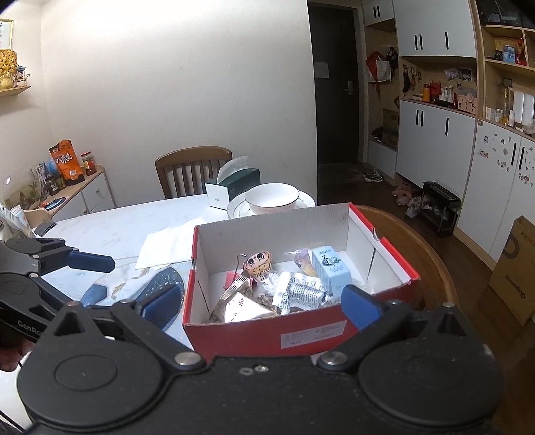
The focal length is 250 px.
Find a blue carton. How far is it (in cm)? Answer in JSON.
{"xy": [331, 269], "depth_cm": 32.0}
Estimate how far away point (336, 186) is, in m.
2.605
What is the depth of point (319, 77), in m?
2.539
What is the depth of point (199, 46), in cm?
102.4
